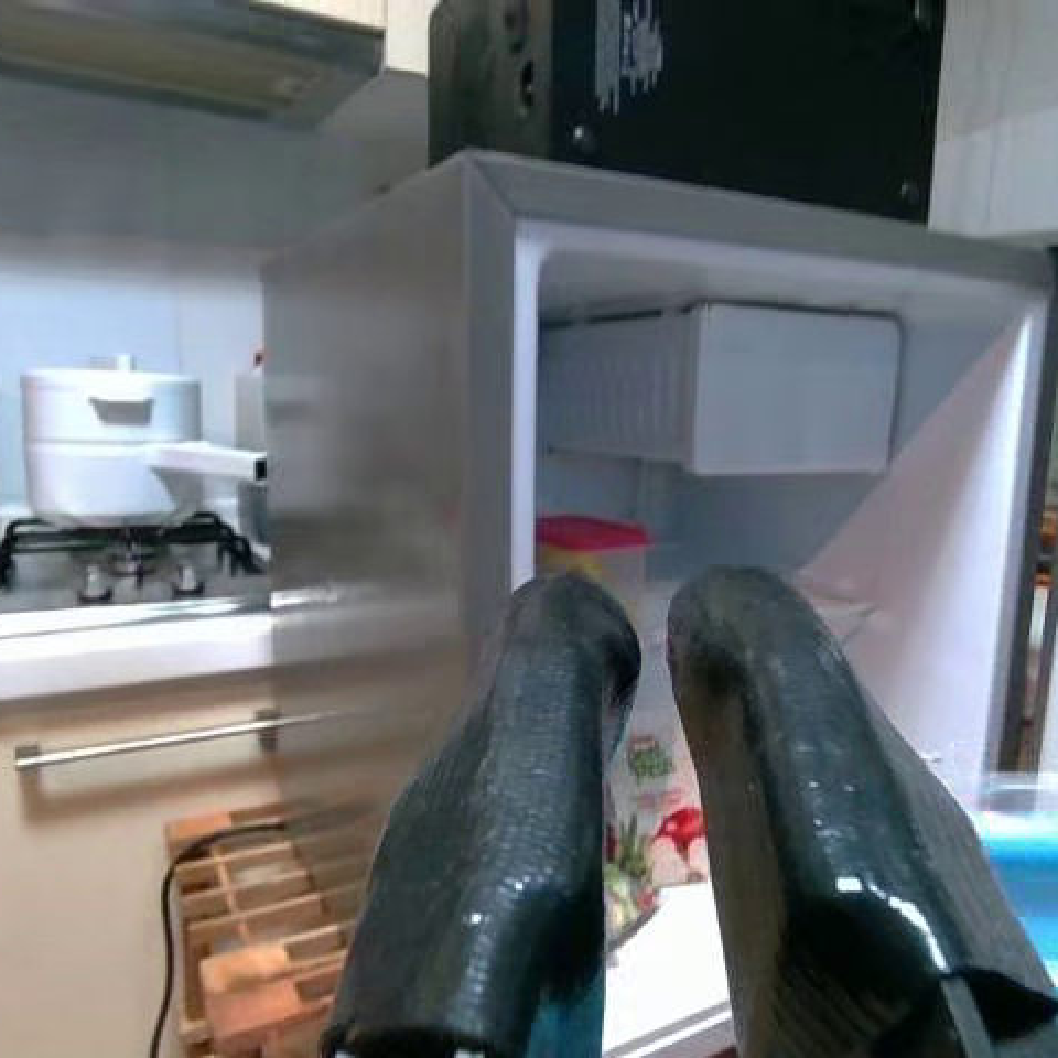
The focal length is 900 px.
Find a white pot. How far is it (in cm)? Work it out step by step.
Pixel: (113, 450)
Edge pixels: (140, 372), (147, 520)
Size in the image = √((147 − 140)² + (520 − 372)²) = 148 px
True size ≈ 15.3 cm
Depth = focal length × true size ÷ size in the image = 900 × 15.3 ÷ 148 = 93.0 cm
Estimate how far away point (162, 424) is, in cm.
93.5
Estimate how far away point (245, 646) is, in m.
0.743
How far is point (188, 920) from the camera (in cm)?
65.0
